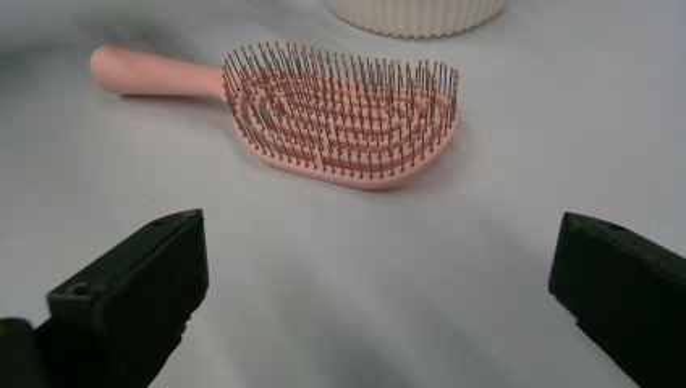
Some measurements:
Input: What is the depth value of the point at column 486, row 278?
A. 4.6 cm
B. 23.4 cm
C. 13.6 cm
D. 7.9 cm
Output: C
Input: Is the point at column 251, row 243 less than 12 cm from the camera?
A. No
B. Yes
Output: A
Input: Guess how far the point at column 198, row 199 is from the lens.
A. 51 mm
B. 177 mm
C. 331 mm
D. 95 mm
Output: B
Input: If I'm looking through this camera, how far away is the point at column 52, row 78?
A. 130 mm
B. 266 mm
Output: B
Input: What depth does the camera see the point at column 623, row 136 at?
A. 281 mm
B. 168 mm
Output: B
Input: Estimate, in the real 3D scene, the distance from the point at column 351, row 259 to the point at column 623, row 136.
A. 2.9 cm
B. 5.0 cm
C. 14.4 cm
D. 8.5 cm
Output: C
